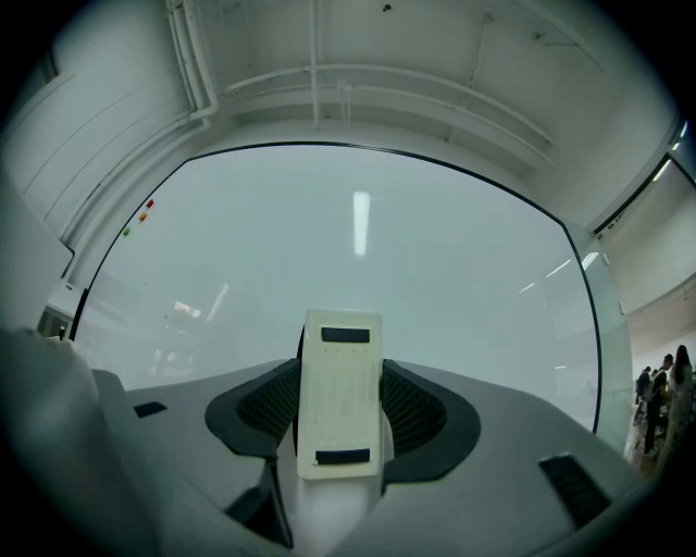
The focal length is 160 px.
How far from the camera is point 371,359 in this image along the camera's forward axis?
0.095 metres

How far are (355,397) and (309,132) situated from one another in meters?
1.833

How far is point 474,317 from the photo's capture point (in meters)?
0.132

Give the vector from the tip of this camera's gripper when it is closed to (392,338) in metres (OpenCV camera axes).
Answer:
(0.043, -0.003, 0.021)

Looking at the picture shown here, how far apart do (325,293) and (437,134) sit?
2.205m

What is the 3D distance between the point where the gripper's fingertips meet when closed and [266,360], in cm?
6.3

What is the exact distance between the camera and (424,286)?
14.8 centimetres

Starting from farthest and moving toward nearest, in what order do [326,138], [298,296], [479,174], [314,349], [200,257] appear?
[326,138], [479,174], [200,257], [298,296], [314,349]

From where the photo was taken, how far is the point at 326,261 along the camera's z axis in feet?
0.532

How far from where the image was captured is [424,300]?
14.2cm

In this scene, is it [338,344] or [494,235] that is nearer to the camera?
[338,344]

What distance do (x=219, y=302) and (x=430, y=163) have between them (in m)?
0.397

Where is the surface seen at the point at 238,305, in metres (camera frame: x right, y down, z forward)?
(-0.106, 0.027, 0.141)

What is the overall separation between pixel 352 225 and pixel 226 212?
0.642ft

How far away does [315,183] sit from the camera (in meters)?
0.228

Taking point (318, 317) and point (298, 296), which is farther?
point (298, 296)

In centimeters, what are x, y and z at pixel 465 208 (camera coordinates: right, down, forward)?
(17.6, -10.2, 20.2)

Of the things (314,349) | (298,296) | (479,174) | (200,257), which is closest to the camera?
(314,349)

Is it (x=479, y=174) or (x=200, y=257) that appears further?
(x=479, y=174)

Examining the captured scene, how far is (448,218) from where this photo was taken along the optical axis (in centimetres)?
19.1

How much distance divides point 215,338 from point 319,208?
187 mm

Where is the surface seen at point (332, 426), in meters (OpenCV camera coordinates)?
(-0.009, 0.087, 0.076)

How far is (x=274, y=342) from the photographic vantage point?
0.126 m

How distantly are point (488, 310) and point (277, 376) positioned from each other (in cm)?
18.9

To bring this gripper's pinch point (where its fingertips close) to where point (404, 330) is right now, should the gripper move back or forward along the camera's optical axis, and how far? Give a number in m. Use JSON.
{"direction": "forward", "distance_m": 0.024}

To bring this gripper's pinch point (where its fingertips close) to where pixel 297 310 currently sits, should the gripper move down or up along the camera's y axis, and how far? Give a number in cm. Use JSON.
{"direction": "up", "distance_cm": 2.4}

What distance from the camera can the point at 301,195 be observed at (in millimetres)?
215
